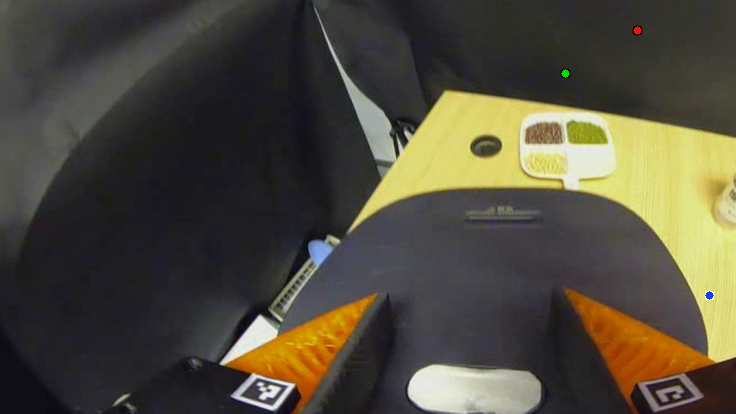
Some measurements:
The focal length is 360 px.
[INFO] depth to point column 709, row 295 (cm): 27.1
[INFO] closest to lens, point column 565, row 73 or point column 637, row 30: point column 637, row 30
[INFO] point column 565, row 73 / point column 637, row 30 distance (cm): 17.2
